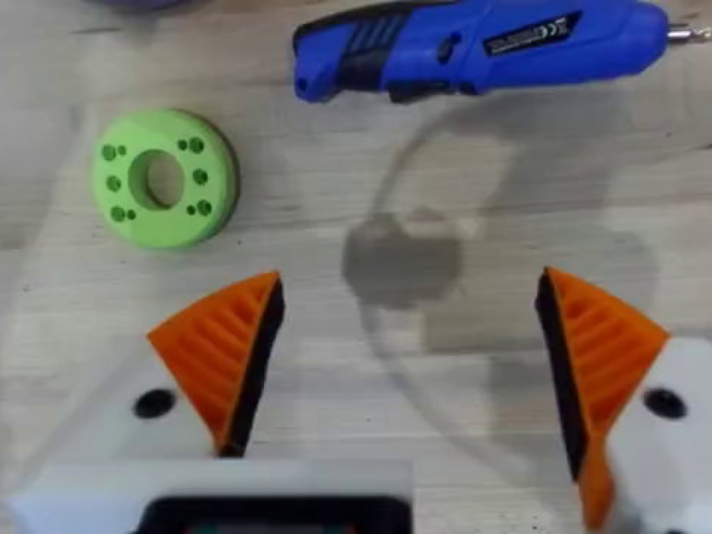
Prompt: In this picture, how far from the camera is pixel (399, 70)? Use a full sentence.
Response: The depth of pixel (399, 70) is 29.7 centimetres.

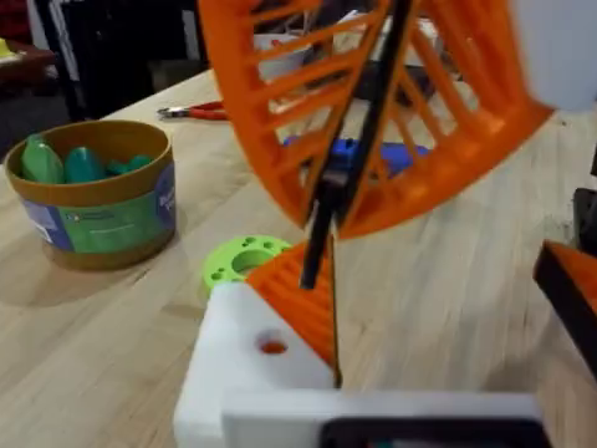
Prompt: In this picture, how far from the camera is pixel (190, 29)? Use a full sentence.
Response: The depth of pixel (190, 29) is 261.4 centimetres.

